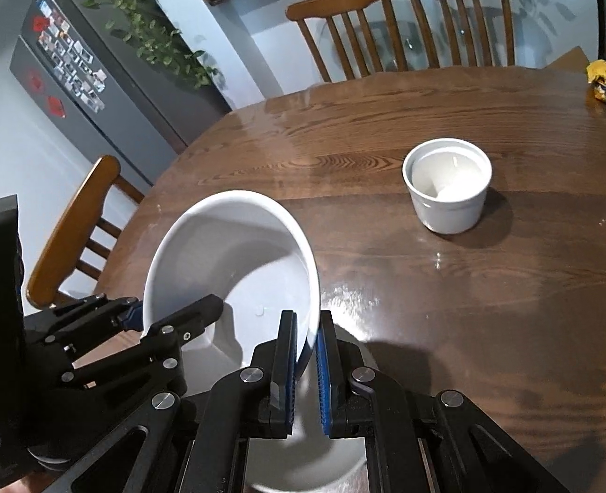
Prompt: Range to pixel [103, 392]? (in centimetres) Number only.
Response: 8.8

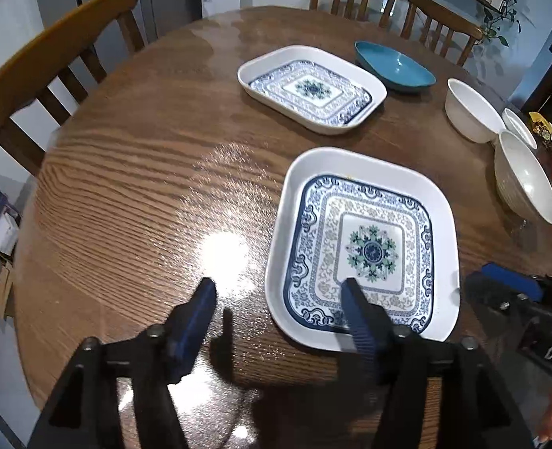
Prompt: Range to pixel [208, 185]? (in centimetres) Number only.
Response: 18.8

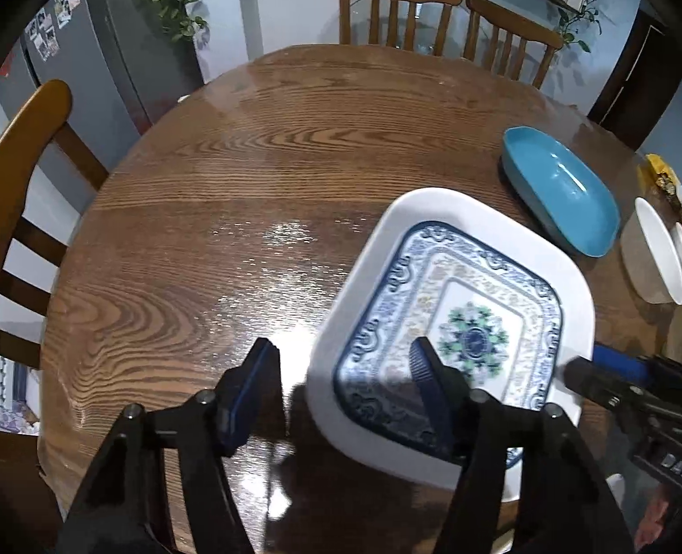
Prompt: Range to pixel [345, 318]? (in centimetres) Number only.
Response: 12.0

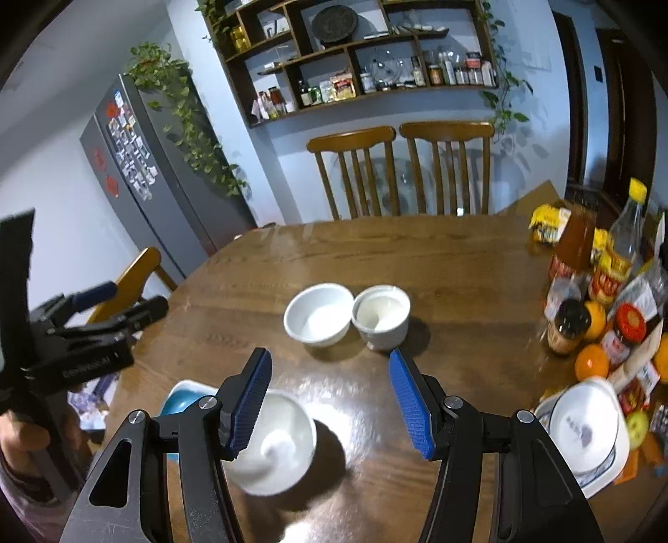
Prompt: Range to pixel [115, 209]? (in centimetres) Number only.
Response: 134.2

